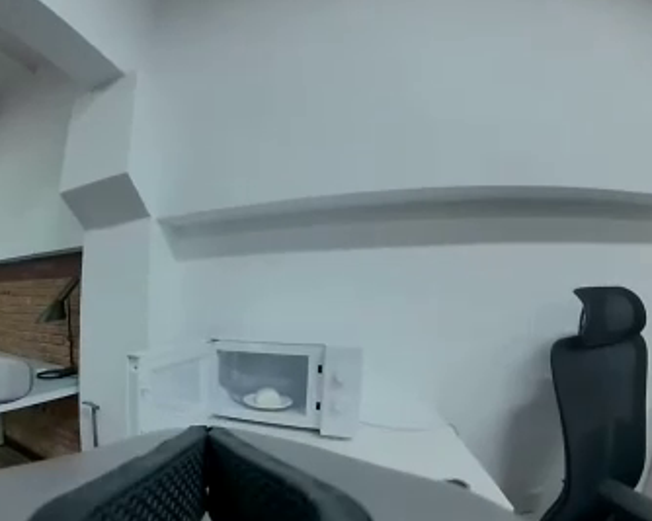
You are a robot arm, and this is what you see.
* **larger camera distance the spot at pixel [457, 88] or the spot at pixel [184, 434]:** The spot at pixel [457, 88]
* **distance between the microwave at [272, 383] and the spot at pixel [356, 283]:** 45.0 cm
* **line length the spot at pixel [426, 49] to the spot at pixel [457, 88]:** 20.5 cm
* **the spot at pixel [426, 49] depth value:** 105.7 cm
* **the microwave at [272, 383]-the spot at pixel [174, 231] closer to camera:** The microwave at [272, 383]
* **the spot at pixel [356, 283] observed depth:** 108.3 cm
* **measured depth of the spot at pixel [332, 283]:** 108.8 cm
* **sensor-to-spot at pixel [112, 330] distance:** 92.4 cm
